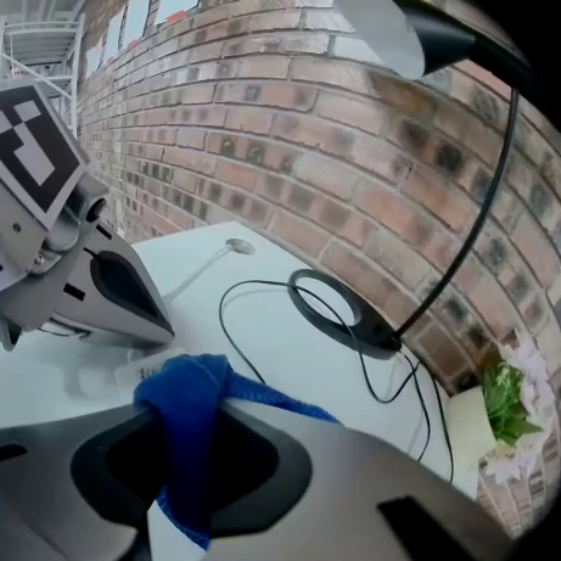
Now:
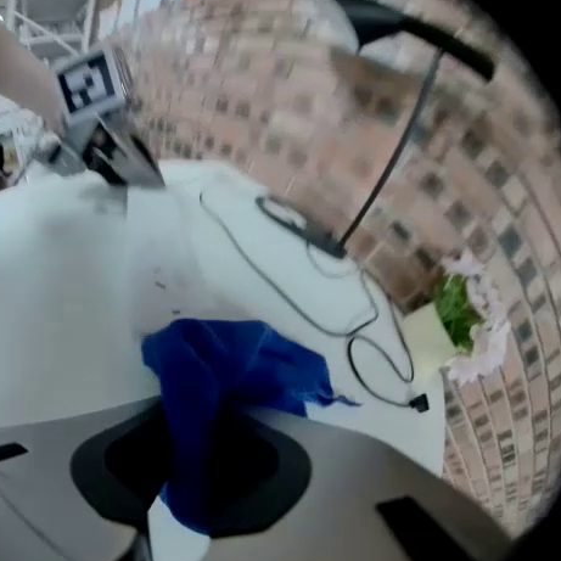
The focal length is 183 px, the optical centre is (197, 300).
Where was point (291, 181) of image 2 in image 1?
[326, 245]
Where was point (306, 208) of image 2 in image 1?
[345, 280]
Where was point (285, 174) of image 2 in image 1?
[318, 235]
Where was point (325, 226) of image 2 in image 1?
[372, 304]
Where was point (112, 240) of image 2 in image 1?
hidden
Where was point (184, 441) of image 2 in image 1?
on the gripper
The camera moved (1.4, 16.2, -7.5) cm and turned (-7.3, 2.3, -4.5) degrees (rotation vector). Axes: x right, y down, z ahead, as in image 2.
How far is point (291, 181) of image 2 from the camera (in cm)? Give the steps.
In image 1: (326, 245)
Lens distortion: too large to triangulate
Estimated depth ≈ 36.4 cm
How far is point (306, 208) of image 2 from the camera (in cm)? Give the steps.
In image 1: (345, 280)
Lens distortion: too large to triangulate
Estimated depth ≈ 36.8 cm
